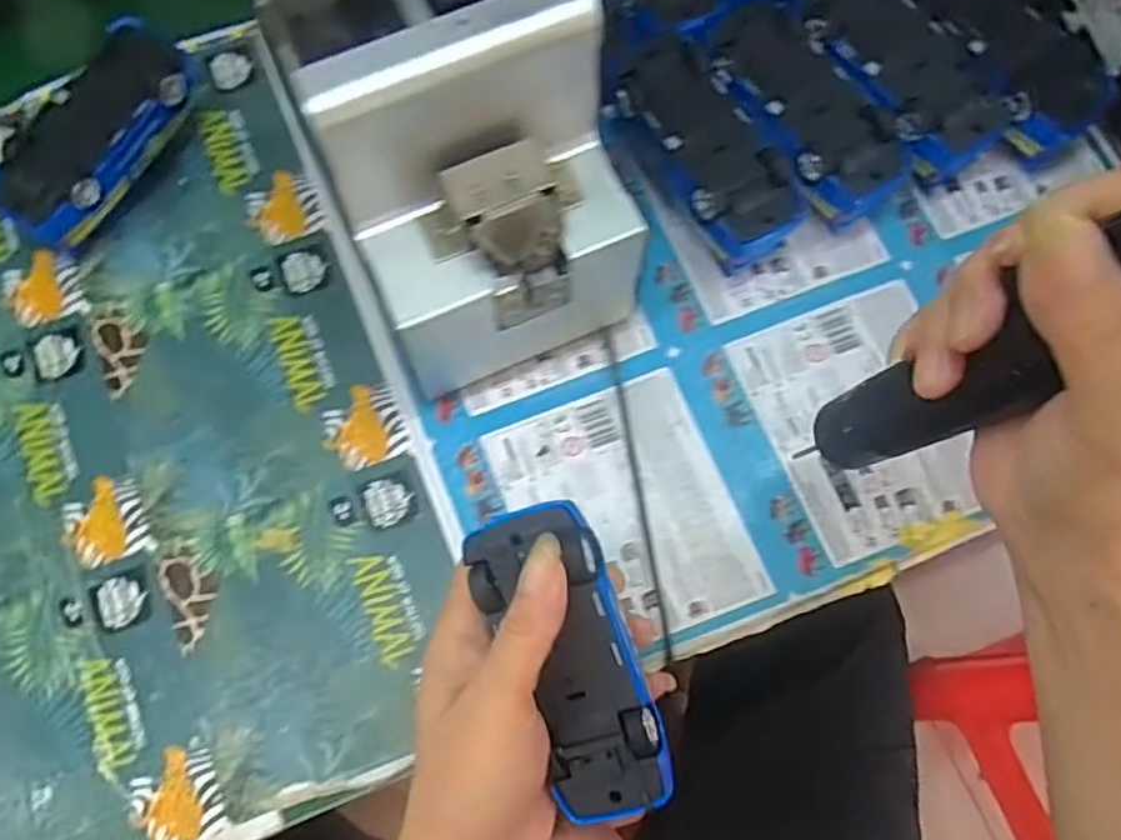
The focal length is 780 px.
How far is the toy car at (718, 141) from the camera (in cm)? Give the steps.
Endpoints: (628, 60), (777, 249)
Real span: about 13.1 cm
Span in pixels = sqrt((777 - 628)^2 + (249 - 60)^2) = 241 px
Distance = focal length * real span / span in pixels = 780 * 13.1 / 241 = 42.4 cm
